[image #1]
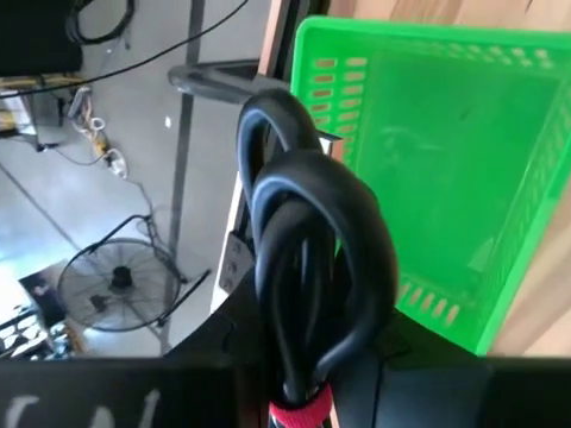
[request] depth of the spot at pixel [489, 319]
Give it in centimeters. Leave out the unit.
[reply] 16.4
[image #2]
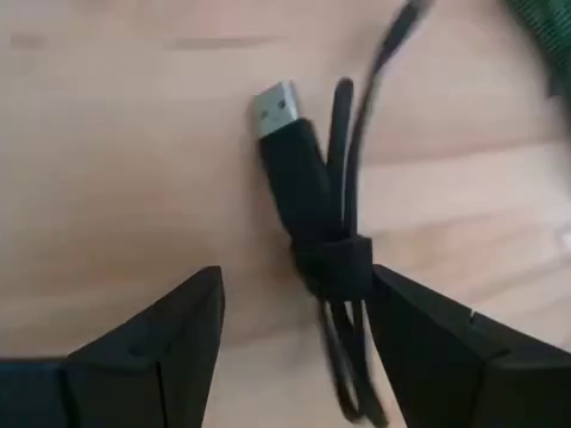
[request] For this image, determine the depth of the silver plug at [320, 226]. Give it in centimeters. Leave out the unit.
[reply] 10.5
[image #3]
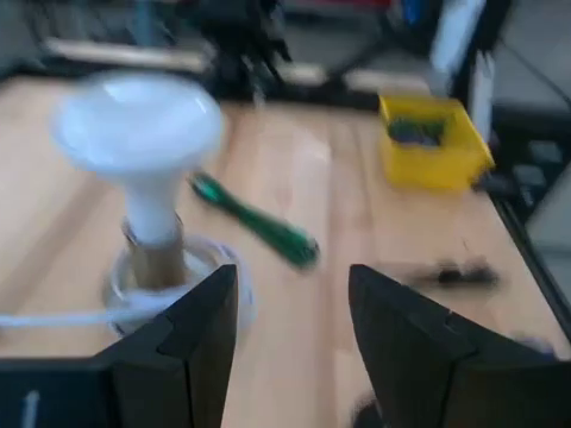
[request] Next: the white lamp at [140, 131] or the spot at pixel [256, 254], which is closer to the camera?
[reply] white lamp at [140, 131]
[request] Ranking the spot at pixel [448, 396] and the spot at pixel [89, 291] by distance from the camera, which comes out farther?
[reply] spot at pixel [89, 291]
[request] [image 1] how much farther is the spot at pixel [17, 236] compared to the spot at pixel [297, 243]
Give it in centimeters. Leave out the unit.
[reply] 380.2
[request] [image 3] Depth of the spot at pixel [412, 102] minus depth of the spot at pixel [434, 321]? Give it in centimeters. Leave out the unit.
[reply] 48.4
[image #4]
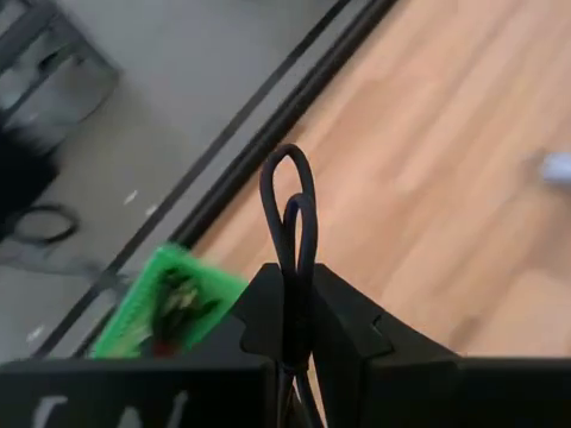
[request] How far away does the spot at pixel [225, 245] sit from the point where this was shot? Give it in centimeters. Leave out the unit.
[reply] 38.5
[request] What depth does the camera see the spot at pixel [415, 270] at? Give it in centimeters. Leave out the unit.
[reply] 30.9
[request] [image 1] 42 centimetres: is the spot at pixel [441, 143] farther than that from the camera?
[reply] no
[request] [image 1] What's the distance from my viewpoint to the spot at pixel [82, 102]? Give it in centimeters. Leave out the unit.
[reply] 211.7
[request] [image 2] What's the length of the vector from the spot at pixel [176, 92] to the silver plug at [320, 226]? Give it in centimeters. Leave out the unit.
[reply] 5.2
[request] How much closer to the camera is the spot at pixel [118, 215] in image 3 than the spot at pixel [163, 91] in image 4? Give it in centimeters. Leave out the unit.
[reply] 176.9
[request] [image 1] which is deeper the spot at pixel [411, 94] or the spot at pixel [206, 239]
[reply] spot at pixel [206, 239]
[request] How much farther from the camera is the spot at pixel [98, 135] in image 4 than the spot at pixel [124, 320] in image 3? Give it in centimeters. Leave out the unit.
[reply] 190.8
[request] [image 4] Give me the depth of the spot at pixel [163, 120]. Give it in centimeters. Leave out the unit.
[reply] 201.9
